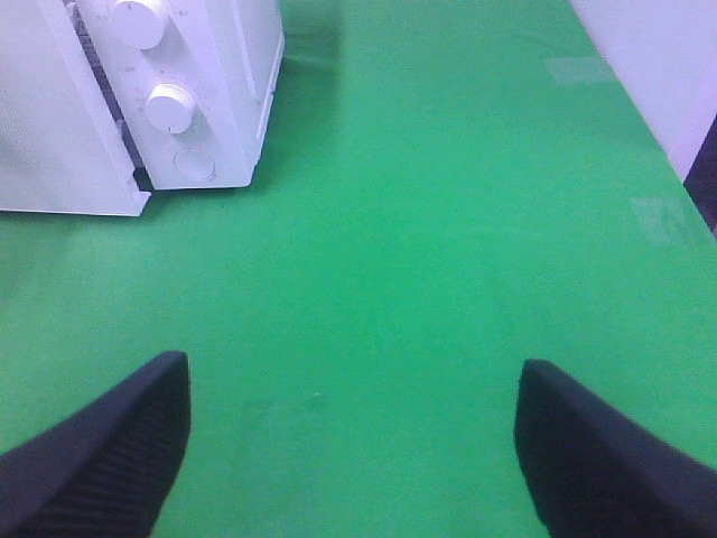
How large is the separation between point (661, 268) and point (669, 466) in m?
0.401

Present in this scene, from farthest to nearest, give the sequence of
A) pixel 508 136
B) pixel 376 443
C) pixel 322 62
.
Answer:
pixel 322 62 → pixel 508 136 → pixel 376 443

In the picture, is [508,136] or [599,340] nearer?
[599,340]

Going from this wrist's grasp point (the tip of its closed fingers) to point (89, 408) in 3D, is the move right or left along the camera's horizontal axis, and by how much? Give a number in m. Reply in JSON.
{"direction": "left", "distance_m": 0.042}

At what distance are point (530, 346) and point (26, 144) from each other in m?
0.439

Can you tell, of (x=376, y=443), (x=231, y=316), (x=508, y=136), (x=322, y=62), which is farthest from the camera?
(x=322, y=62)

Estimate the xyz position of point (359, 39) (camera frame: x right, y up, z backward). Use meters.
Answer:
(-0.001, 0.265, -0.720)

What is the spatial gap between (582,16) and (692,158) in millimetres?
282

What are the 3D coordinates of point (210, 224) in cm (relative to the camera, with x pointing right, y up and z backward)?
(-13.3, 2.0, -49.9)

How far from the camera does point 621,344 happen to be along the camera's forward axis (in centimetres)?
39.1

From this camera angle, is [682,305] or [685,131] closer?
[682,305]

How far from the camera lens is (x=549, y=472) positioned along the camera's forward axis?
0.350 feet

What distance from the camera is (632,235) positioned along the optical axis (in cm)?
46.0

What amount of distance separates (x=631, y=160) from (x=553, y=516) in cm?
48.9

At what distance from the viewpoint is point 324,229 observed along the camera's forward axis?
0.487m

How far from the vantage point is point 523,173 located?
1.715ft

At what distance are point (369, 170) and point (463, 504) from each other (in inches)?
12.29

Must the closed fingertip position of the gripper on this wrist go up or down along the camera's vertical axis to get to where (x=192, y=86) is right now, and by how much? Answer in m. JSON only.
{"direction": "up", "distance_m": 0.156}

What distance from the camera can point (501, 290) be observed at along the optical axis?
42.9 cm

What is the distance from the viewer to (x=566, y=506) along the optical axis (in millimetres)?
100

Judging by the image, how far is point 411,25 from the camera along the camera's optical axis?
0.737 m

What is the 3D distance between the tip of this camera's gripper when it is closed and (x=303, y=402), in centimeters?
26.8

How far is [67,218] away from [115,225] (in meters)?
0.051

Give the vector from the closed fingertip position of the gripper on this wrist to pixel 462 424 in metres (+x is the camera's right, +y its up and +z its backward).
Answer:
(0.065, -0.081, -0.237)

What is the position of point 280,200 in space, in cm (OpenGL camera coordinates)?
(-7.3, 4.4, -51.7)

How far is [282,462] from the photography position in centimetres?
34.9

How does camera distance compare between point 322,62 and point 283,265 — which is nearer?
point 283,265
